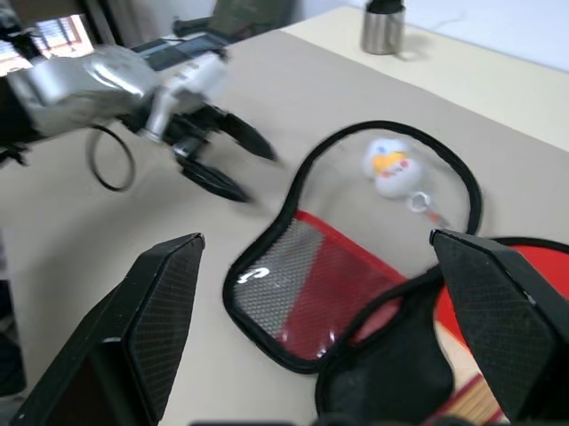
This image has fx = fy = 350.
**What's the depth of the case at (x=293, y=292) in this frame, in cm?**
30.5 cm.

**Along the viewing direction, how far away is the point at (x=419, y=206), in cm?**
36.2 cm.

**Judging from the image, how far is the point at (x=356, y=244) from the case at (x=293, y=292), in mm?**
72 mm.

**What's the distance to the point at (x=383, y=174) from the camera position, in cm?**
36.2 cm.

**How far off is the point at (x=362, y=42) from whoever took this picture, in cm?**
62.6 cm.

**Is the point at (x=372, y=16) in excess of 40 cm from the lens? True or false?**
True.

